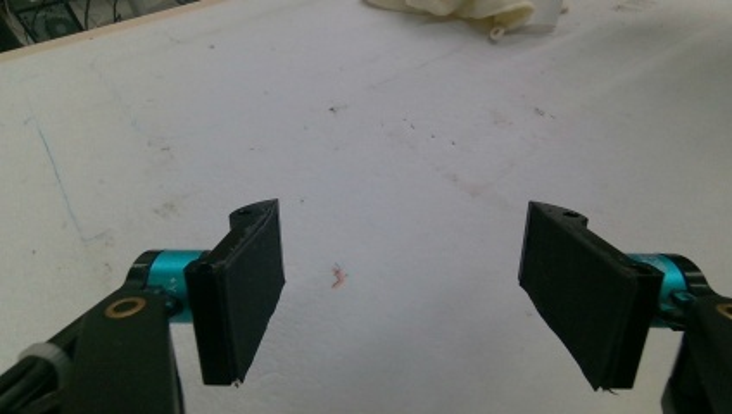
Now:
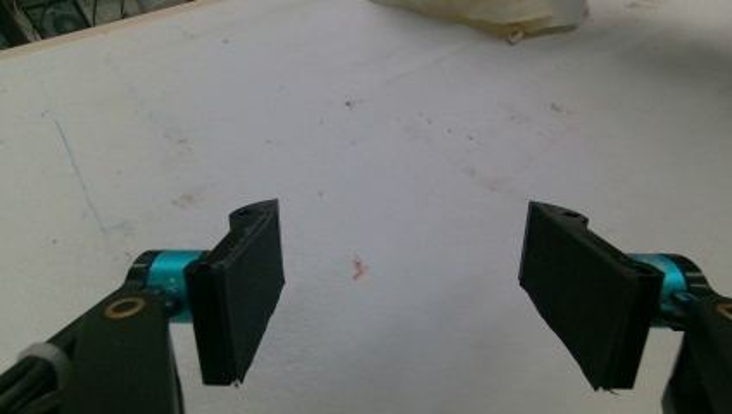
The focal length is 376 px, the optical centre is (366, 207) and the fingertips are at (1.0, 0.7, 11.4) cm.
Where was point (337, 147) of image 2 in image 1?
[320, 154]
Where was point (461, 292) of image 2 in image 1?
[440, 299]
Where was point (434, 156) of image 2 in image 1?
[416, 162]
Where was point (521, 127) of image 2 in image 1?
[504, 131]
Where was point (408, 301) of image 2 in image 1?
[387, 309]
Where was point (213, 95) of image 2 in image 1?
[197, 102]
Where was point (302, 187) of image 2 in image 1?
[284, 194]
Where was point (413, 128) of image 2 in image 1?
[396, 134]
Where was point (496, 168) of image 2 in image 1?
[478, 173]
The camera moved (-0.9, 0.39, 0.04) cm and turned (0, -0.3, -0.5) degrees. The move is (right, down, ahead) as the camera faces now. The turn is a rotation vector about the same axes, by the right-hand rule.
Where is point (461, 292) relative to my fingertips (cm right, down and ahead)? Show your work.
In image 1: (440, 299)
Lens distortion: small
With the camera's turn undone = (440, 299) rotated by (0, 0.3, 0.5) degrees = (441, 300)
Shift in x = 441 - 461 = -20 px
Pixels from centre = 441 - 366 = 75 px
Depth = (focal length × move right - pixels from centre × move ahead) / shift = (376 × (-0.9) - 75 × 0.04) / (-20) = (-338.4 - 3) / (-20) = -341.4 / (-20) = 17.1 cm
Right of the camera = (x - centre x) × depth / focal length = (461 - 366) × 17.1 / 376 = 4.3 cm
Down from the camera = (y - centre y) × depth / focal length = (292 - 207) × 17.1 / 376 = 3.9 cm
From the fingertips = (right, down, depth) - fingertips = (4.3, 3.9, 17.1) - (1.0, 0.7, 11.4) = (3.3, 3.2, 5.7) cm
Between the fingers? no
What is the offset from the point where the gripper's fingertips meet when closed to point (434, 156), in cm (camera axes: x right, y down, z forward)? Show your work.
In image 1: (416, 162)
Lens distortion: small, but the shift is too small to rely on once the turn is undone
Estimated depth ≈ 23.2 cm
Right of the camera = (x - centre x) × depth / focal length = (434 - 366) × 23.2 / 376 = 4.2 cm
Down from the camera = (y - centre y) × depth / focal length = (156 - 207) × 23.2 / 376 = -3.1 cm
From the fingertips = (right, down, depth) - fingertips = (4.2, -3.1, 23.2) - (1.0, 0.7, 11.4) = (3.2, -3.8, 11.8) cm
Between the fingers? no
